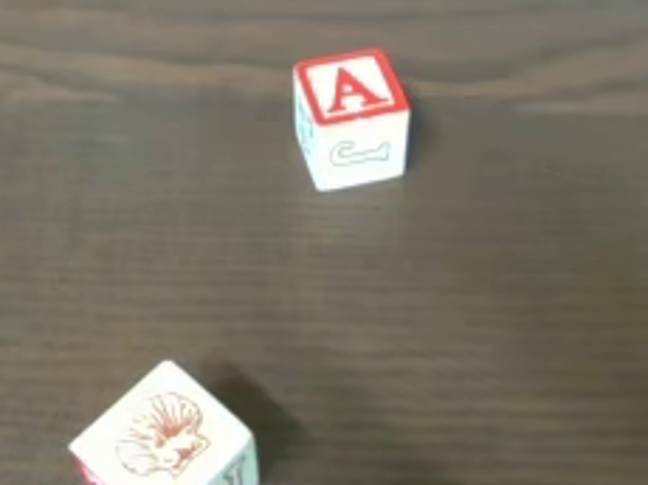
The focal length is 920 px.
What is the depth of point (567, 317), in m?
0.26
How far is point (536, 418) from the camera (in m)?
0.24
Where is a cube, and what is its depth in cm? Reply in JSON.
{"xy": [350, 108], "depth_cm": 27.8}
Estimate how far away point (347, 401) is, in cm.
24.4
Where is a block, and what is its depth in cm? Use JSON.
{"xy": [164, 455], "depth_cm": 20.3}
